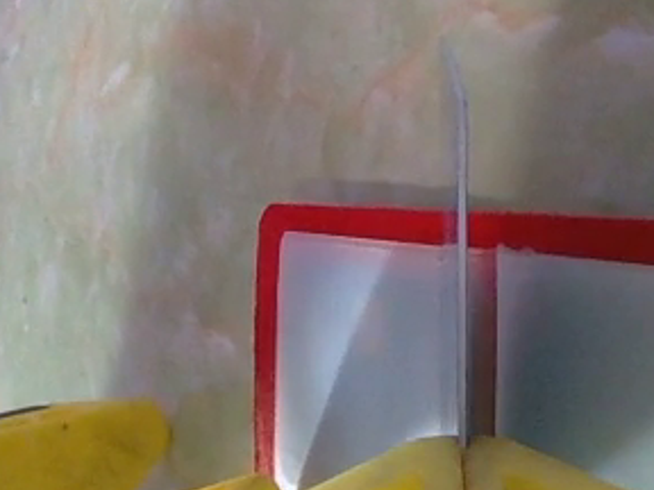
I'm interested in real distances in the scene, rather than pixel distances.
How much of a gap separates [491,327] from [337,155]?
0.214 ft

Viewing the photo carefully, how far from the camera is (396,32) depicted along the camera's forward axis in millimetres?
176

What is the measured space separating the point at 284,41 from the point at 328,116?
29 mm

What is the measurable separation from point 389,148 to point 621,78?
0.061 m

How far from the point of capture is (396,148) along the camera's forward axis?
0.177 metres

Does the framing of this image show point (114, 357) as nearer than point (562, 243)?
No

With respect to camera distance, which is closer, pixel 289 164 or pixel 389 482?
pixel 389 482

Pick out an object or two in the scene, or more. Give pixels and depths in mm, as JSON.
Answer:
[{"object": "card", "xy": [446, 255], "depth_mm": 156}]

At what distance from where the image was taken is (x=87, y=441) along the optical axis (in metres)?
0.269

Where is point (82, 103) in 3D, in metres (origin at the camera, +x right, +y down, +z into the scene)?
(-0.094, -0.056, 0.355)

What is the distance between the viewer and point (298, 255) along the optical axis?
0.664 feet

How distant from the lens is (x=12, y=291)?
44.8cm

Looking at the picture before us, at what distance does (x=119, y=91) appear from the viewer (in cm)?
31.9

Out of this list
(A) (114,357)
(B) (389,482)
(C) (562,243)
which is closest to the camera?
(B) (389,482)

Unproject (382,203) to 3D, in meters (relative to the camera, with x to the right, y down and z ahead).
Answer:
(0.012, -0.009, 0.182)

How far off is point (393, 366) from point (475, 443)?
0.262ft

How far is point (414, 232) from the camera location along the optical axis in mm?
166

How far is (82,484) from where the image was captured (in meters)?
0.267
